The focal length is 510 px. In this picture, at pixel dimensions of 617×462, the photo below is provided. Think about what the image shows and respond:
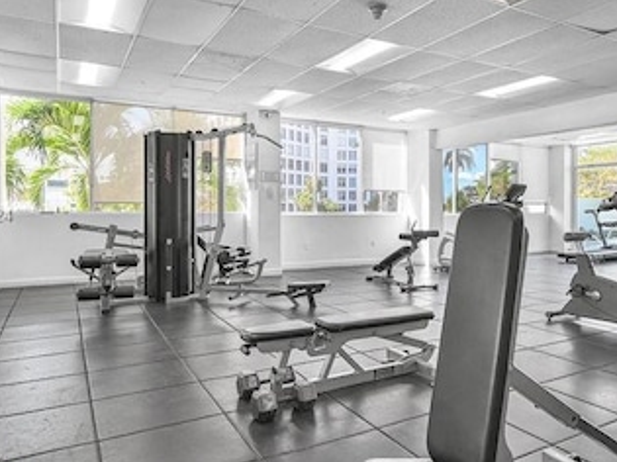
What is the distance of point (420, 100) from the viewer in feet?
26.2

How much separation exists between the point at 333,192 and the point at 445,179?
300 cm

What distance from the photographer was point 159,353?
14.4ft

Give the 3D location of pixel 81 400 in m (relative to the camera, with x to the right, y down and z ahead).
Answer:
(-1.33, 1.02, 3.40)

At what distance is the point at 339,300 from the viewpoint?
6.65 metres

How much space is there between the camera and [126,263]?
603 cm

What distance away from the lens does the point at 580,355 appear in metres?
3.83

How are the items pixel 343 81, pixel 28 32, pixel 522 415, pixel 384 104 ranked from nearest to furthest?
1. pixel 522 415
2. pixel 28 32
3. pixel 343 81
4. pixel 384 104

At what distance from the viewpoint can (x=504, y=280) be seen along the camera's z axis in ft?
4.06

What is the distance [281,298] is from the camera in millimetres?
6908

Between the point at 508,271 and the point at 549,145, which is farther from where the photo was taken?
the point at 549,145

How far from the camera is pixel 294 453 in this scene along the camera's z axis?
251 cm

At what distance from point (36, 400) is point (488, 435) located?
10.0 feet

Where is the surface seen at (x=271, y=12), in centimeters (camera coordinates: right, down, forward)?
(-29, -198, 466)

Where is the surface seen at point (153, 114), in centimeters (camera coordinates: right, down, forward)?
(-254, -202, 923)

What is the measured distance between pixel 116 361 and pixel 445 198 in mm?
9318

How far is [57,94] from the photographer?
8491mm

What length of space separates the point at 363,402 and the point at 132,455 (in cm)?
125

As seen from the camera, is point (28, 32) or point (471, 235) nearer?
point (471, 235)

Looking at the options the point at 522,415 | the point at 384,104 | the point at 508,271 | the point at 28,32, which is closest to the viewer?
the point at 508,271

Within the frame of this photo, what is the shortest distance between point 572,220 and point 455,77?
25.1ft

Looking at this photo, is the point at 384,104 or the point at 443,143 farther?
the point at 443,143

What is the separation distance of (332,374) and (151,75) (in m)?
5.08
